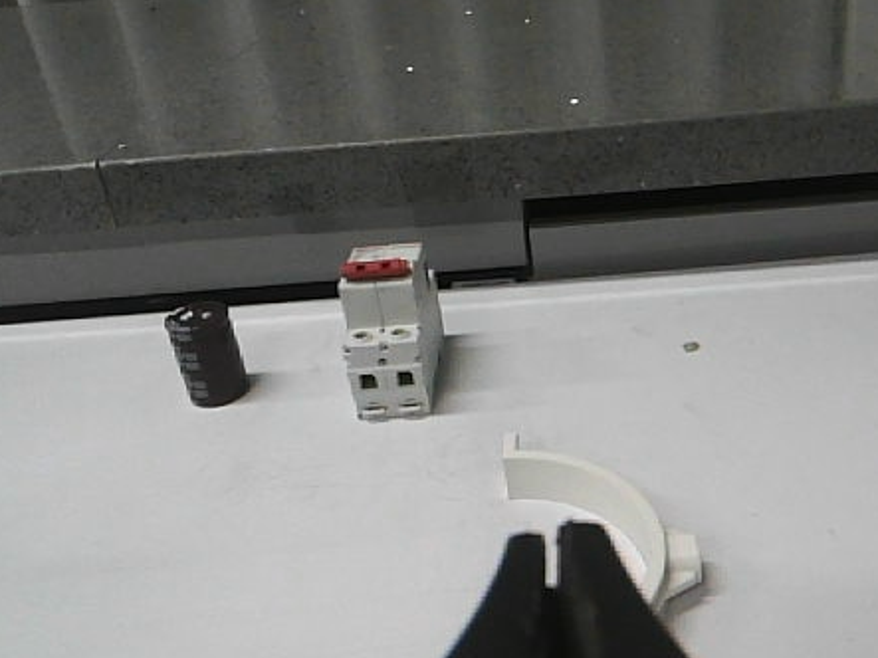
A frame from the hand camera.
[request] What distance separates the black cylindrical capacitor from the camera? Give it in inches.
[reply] approximately 18.8 inches
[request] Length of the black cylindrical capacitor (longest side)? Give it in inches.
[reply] approximately 2.1 inches
